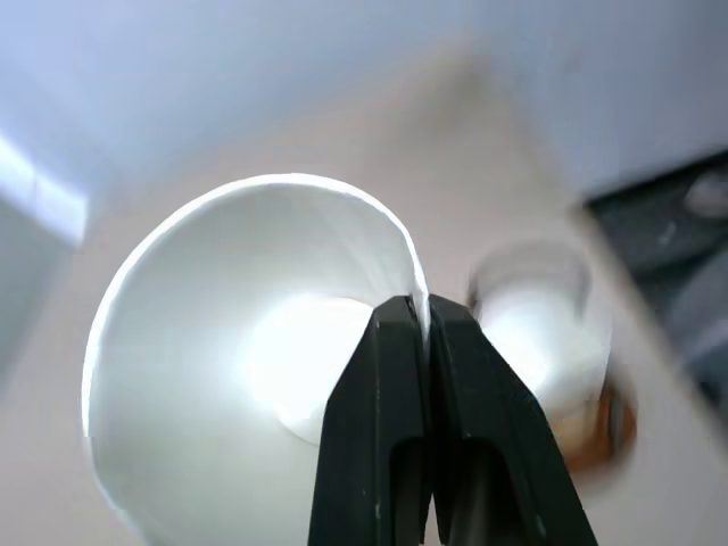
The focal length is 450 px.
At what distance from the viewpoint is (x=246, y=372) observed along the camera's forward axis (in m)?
0.141

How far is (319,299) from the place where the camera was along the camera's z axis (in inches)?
5.63

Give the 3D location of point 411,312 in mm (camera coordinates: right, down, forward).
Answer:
(9, 7, 84)

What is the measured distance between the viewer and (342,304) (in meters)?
0.142

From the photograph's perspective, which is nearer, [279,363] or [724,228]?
[279,363]

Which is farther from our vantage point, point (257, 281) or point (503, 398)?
point (257, 281)

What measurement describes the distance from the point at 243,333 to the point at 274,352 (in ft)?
0.038

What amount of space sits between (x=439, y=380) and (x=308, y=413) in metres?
0.083

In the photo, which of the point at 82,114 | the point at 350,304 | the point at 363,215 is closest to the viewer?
the point at 363,215

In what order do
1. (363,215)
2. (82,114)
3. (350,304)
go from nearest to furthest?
1. (363,215)
2. (350,304)
3. (82,114)

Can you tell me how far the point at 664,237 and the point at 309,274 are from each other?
1071 mm

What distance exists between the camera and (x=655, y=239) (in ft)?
3.188

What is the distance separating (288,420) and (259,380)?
1.6 centimetres

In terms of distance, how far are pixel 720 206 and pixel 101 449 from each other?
1181 mm

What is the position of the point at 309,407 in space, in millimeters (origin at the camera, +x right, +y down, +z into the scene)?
(-17, 42, 143)

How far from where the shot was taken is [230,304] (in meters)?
0.131

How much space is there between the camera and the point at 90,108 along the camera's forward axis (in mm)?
801

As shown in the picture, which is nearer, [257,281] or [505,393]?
[505,393]

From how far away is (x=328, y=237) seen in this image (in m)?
0.118

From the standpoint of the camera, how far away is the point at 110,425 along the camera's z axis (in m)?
0.092

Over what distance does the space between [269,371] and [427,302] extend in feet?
0.248

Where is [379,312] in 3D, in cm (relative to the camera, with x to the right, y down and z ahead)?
(0.3, 0.6, 8.1)

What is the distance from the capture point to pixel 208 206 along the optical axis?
0.316 feet
